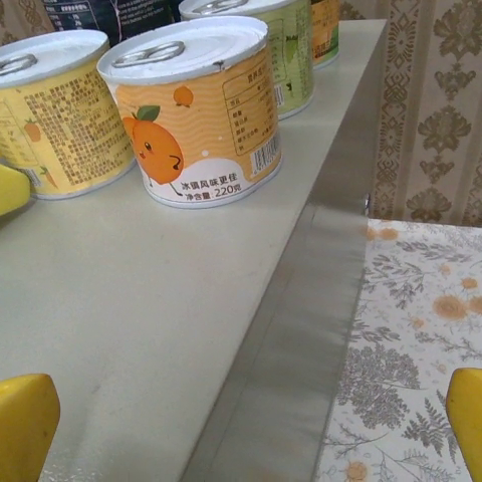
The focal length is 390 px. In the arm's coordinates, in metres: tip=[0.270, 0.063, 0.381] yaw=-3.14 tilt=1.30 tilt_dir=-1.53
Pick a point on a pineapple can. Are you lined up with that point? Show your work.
Pineapple can: pixel (36, 90)
Where the gripper would land if lowered straight down: (263, 426)
Gap right in the image ≈ -0.089 m
Gap up in the image ≈ 0.128 m
Image right, in the arm's axes = (cos(yaw), sin(yaw)) = (cos(-3.14), sin(-3.14)) = (-1.000, -0.002)
Image up, in the arm's axes = (-sin(yaw), cos(yaw)) = (0.002, -1.000)
Move = gap right * image right + gap up * image up = -0.089 * (-1.000, -0.002) + 0.128 * (0.002, -1.000) = (0.089, -0.128) m
Target = tip + move = (0.270, 0.063) + (0.089, -0.128) = (0.359, -0.065) m
Length of the move = sqrt(0.089^2 + (-0.128)^2) = 0.156 m
Lined up (within 0.02 m)? 0.156 >= 0.02, so no
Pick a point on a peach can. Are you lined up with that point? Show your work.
Peach can: pixel (190, 84)
Where the gripper would land if lowered straight down: (263, 426)
Gap right in the image ≈ -0.016 m
Gap up in the image ≈ 0.101 m
Image right, in the arm's axes = (cos(yaw), sin(yaw)) = (cos(-3.14), sin(-3.14)) = (-1.000, -0.002)
Image up, in the arm's axes = (-sin(yaw), cos(yaw)) = (0.002, -1.000)
Move = gap right * image right + gap up * image up = -0.016 * (-1.000, -0.002) + 0.101 * (0.002, -1.000) = (0.016, -0.101) m
Target = tip + move = (0.270, 0.063) + (0.016, -0.101) = (0.286, -0.038) m
Length of the move = sqrt(0.016^2 + (-0.101)^2) = 0.102 m
Lined up (within 0.02 m)? 0.102 >= 0.02, so no
